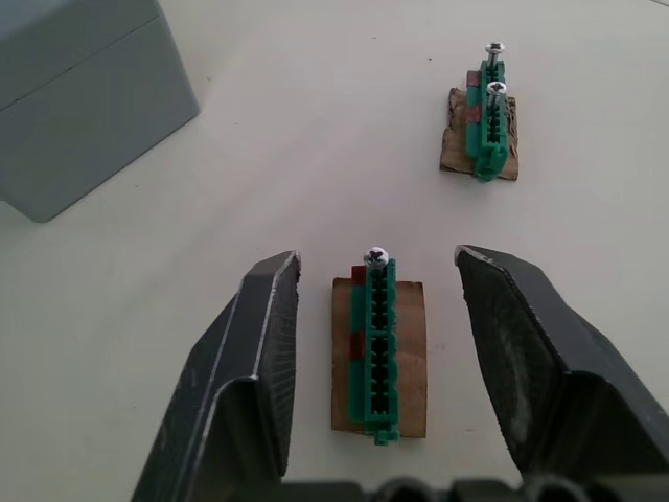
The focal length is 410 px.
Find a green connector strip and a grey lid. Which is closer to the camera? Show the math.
Green connector strip: at (486, 128), depth ≈ 13.9 cm
Grey lid: at (47, 36), depth ≈ 10.9 cm
Comparison: 10.9 < 13.9
Closer: grey lid
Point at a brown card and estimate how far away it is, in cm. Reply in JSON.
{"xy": [412, 344], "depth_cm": 11.4}
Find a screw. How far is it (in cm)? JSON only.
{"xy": [496, 47], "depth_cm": 14.6}
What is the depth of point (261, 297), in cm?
7.2
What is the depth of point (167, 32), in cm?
13.3
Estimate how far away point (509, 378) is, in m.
0.071
